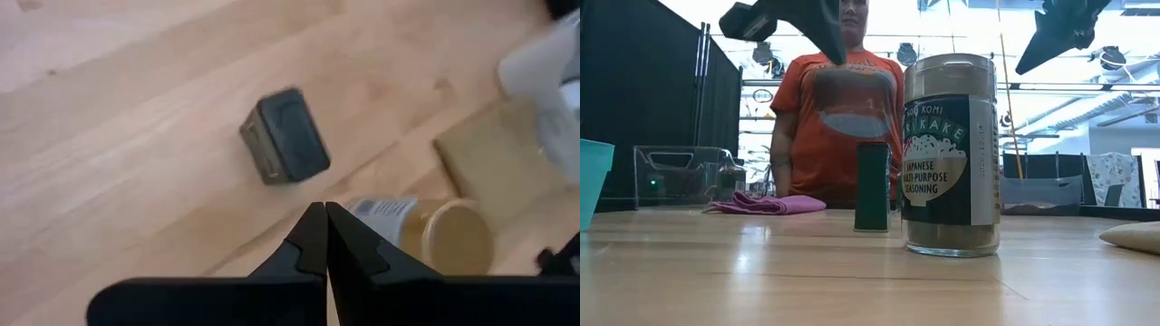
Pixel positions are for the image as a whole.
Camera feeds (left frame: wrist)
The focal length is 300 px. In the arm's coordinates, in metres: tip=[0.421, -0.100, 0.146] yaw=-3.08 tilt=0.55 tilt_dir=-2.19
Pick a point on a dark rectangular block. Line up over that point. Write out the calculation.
Dark rectangular block: at (285, 139)
Spot straight below the gripper: (242, 200)
Gap right in the picture ≈ 0.011 m
Gap up in the picture ≈ 0.040 m
Picture right, in the arm's axes = (cos(yaw), sin(yaw)) = (cos(-3.08), sin(-3.08)) = (-0.998, -0.062)
Picture up, in the arm's axes = (-sin(yaw), cos(yaw)) = (0.062, -0.998)
Move = gap right · picture right + gap up · picture up = 0.011 · (-0.998, -0.062) + 0.040 · (0.062, -0.998) = (-0.008, -0.041) m
New position = tip + move = (0.421, -0.100) + (-0.008, -0.041) = (0.413, -0.141) m
Distance to move = √((-0.008)² + (-0.041)²) = 0.042 m
Lined up before the move (within 0.02 m)? 0.042 ≥ 0.02, so no
